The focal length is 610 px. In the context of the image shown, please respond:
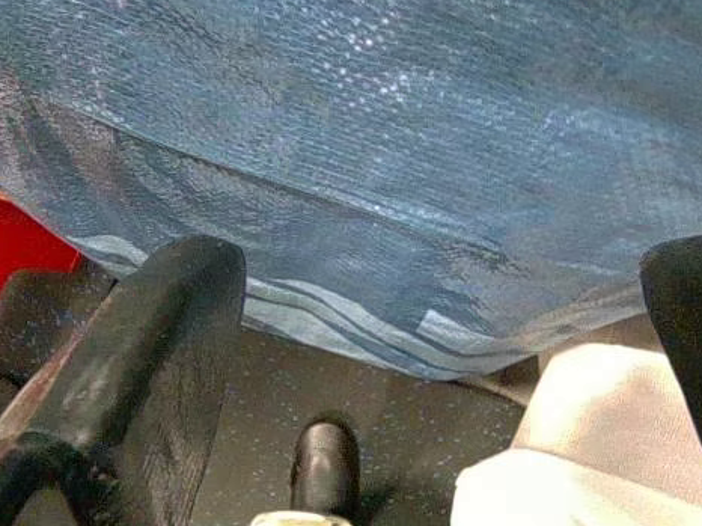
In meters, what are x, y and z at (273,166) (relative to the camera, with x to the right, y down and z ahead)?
(-0.023, -0.029, 0.182)

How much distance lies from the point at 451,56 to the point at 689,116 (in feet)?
0.169

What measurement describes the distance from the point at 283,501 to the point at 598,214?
0.616 meters

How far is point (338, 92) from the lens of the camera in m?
0.146

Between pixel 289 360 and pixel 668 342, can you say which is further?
pixel 289 360

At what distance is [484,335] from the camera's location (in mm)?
286

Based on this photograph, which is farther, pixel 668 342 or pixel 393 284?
pixel 393 284

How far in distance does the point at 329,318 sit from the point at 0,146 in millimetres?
177

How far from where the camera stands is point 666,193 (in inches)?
5.85

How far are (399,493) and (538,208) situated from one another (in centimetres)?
57.6

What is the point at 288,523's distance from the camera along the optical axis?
35.6cm

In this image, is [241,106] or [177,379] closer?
[177,379]

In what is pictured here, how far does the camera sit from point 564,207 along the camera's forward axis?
0.162 metres

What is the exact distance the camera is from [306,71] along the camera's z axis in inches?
5.63

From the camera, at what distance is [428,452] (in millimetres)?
669

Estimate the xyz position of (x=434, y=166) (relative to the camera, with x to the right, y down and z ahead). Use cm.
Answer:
(2.2, -2.6, 16.1)

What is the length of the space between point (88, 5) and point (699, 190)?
15.5cm

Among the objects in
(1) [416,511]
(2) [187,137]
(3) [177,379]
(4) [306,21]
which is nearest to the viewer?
(3) [177,379]

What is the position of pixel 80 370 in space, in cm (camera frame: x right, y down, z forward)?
(-2.7, 1.1, 6.2)

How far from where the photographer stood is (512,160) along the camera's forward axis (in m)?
0.150

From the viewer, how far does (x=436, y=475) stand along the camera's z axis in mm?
669

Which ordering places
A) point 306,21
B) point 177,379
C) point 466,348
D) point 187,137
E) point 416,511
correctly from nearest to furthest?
point 177,379, point 306,21, point 187,137, point 466,348, point 416,511

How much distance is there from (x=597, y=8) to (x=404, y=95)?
0.047 m
